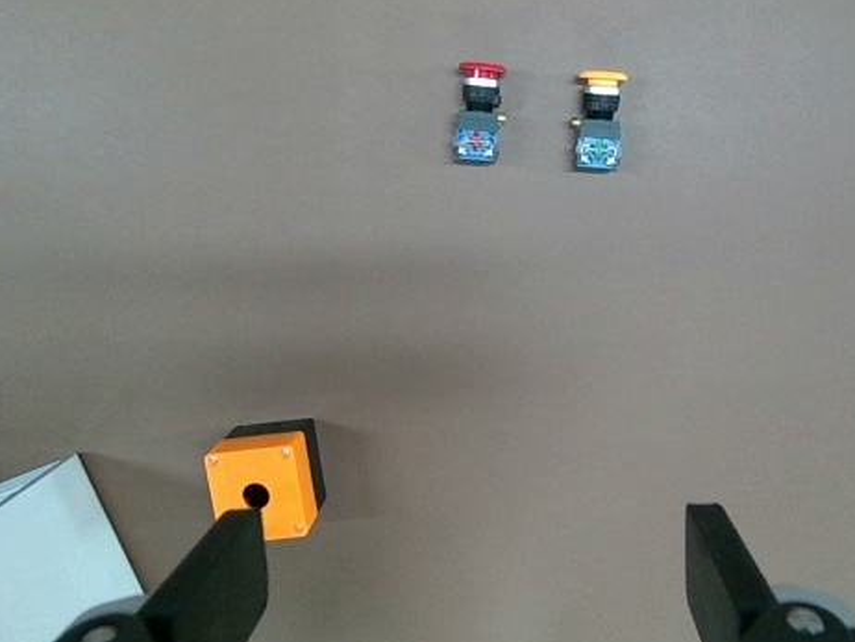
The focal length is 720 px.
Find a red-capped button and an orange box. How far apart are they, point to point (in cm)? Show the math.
Red-capped button: at (474, 69), depth ≈ 56.0 cm
Orange box: at (256, 469), depth ≈ 56.5 cm
Difference in the image plane ≈ 35.9 cm
Depth difference = 56.5 - 56.0 = 0.5 cm
Distance = √(difference in the image plane² + depth difference²) = √(35.9² + 0.5²) = 35.9 cm
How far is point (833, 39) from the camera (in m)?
0.586
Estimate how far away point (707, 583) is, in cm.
13.3
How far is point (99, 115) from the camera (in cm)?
58.6
